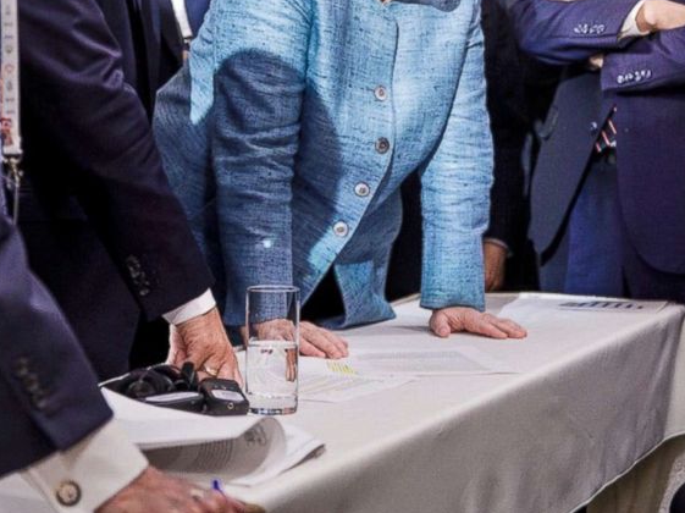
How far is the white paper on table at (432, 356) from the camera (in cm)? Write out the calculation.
Opposite edges: (349, 363), (515, 363)
Actual size ≈ 22.7 cm
Size in the image = 515 - 349 = 166 px
Focal length ≈ 1610 px
Distance = focal length * actual size / size in the image = 1610 * 22.7 / 166 = 220.2 cm
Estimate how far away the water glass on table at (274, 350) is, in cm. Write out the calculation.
Opposite edges: (272, 286), (269, 416)
Actual size ≈ 14.9 cm
Size in the image = sqrt((272 - 269)^2 + (416 - 286)^2) = 130 px
Distance = focal length * actual size / size in the image = 1610 * 14.9 / 130 = 184.5 cm
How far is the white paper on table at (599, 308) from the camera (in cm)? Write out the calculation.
Opposite edges: (499, 308), (679, 307)
Actual size ≈ 30.8 cm
Size in the image = sqrt((679 - 499)^2 + (308 - 307)^2) = 180 px
Distance = focal length * actual size / size in the image = 1610 * 30.8 / 180 = 275.5 cm
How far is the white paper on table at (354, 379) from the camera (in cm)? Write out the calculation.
Opposite edges: (299, 388), (410, 377)
Actual size ≈ 14.0 cm
Size in the image = sqrt((410 - 299)^2 + (388 - 377)^2) = 112 px
Distance = focal length * actual size / size in the image = 1610 * 14.0 / 112 = 201.2 cm
